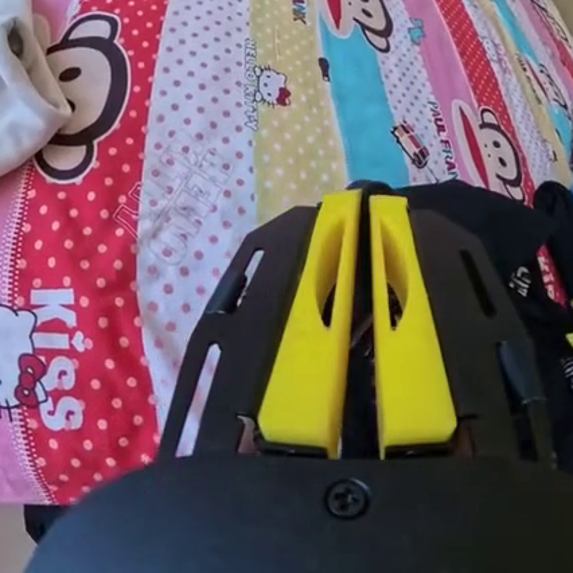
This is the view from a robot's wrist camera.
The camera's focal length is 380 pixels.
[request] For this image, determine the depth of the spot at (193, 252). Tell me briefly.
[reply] Looks like 36.5 centimeters.
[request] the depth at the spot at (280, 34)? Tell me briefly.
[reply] Around 47.5 centimeters.
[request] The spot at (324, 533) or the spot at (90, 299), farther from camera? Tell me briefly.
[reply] It would be the spot at (90, 299).
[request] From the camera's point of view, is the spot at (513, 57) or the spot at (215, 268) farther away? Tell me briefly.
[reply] The spot at (513, 57) is more distant.
